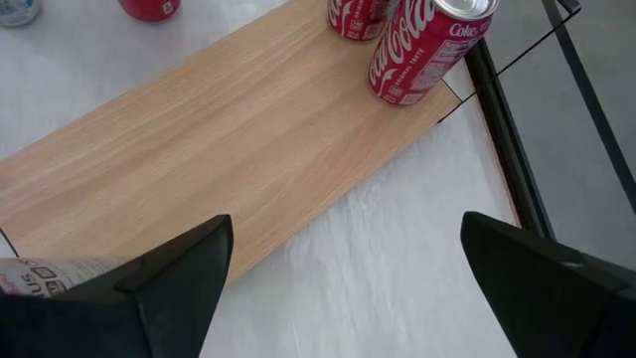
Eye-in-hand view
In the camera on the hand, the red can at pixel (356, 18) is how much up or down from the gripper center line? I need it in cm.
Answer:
9.2 cm up.
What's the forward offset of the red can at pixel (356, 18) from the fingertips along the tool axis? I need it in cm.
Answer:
23.6 cm.
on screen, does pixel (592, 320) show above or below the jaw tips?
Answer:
Below.
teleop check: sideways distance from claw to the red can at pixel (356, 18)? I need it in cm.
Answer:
2.8 cm right.
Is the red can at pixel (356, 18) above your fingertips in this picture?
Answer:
Yes.
